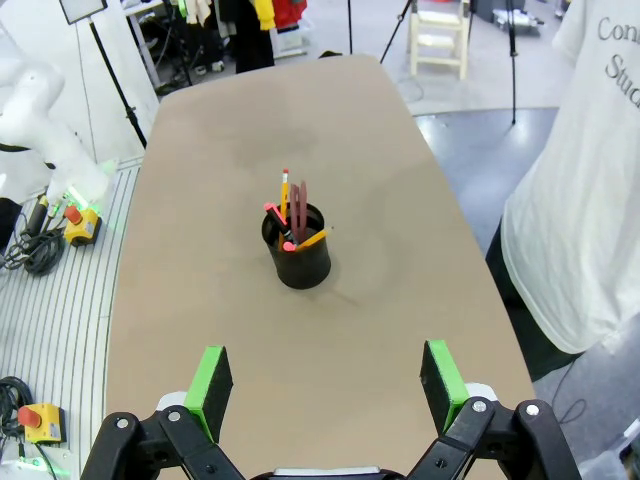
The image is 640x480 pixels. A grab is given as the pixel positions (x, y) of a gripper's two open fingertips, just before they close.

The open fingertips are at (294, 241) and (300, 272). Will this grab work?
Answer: Yes

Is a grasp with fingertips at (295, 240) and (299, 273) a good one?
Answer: Yes

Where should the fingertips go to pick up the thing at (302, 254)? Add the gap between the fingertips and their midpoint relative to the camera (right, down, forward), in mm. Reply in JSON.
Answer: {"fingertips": [[270, 261], [330, 237]], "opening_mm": 82, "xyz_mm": [-24, -1, 455]}

